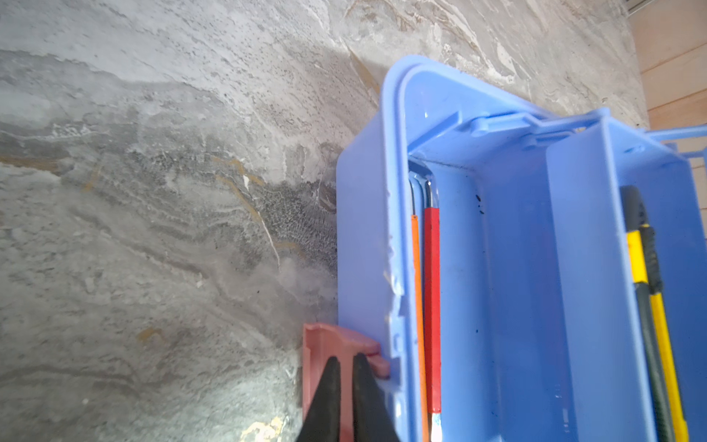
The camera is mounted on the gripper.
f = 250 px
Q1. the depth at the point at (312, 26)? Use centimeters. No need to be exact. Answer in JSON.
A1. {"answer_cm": 17}

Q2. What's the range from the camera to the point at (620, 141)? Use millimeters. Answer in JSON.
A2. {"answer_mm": 140}

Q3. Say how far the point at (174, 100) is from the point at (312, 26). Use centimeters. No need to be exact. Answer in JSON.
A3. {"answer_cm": 10}

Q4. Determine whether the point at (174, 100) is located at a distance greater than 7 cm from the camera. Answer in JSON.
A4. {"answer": true}

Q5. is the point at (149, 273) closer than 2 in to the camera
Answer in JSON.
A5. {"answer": false}

